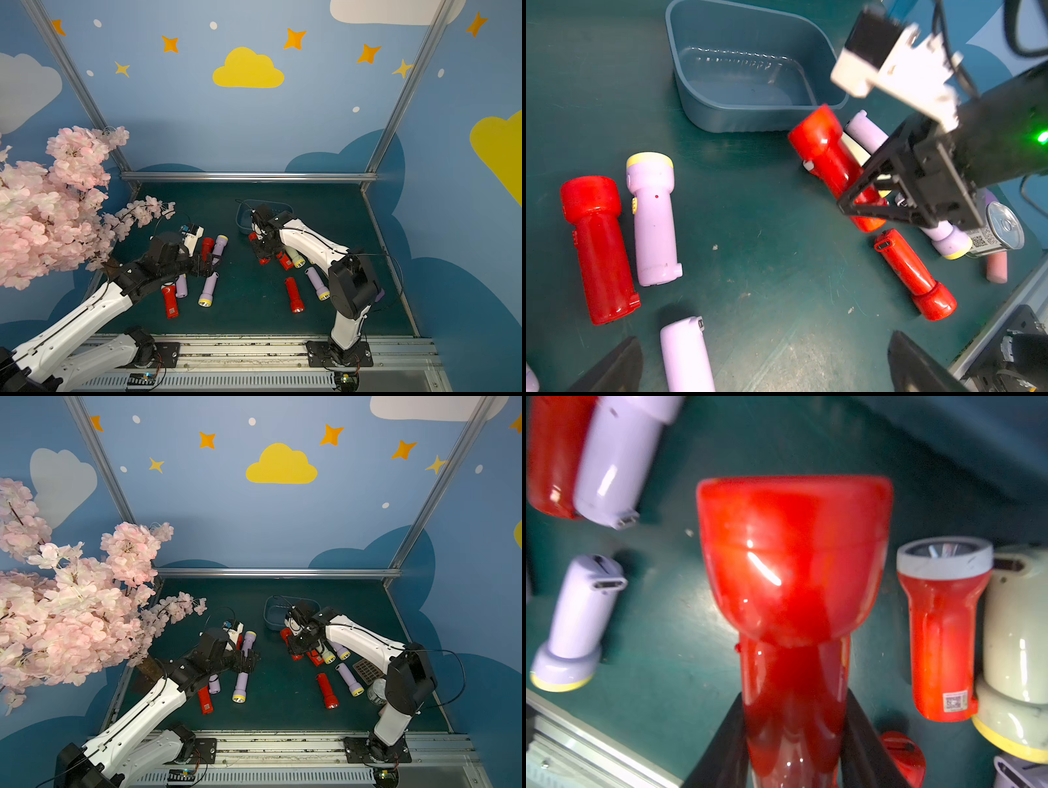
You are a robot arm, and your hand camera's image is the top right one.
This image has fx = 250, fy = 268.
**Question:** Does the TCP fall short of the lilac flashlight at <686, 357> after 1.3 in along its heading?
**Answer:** yes

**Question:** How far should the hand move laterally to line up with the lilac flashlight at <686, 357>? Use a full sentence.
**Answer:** The arm's lateral step to align the jaws with the lilac flashlight at <686, 357> is 65 mm to the left.

